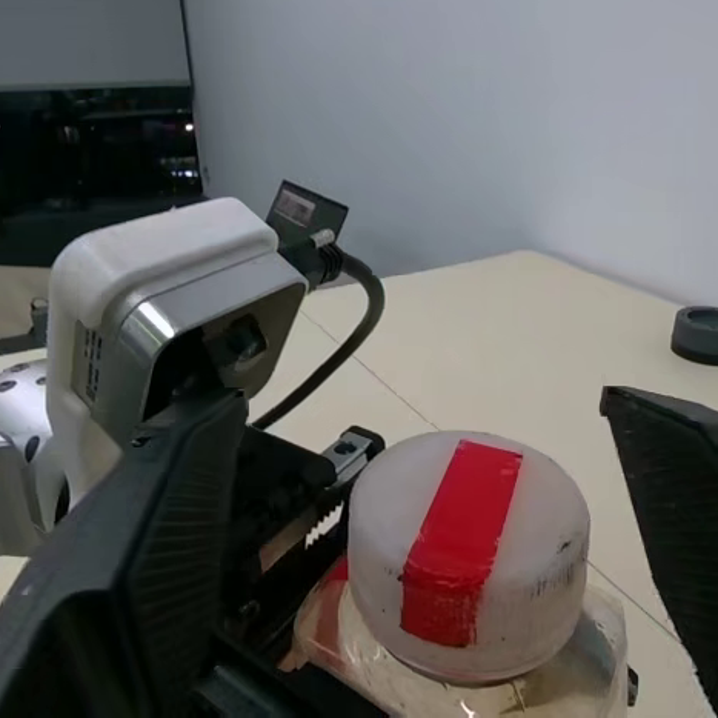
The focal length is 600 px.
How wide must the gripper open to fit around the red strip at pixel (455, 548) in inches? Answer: 0.4 in.
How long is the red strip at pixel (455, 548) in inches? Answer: 1.3 in.
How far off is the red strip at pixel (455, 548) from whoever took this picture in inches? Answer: 3.3 in.
